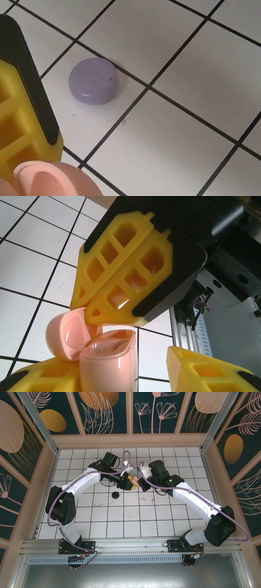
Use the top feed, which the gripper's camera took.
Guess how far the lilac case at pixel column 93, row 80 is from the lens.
0.316 meters
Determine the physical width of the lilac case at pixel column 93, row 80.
0.050 meters
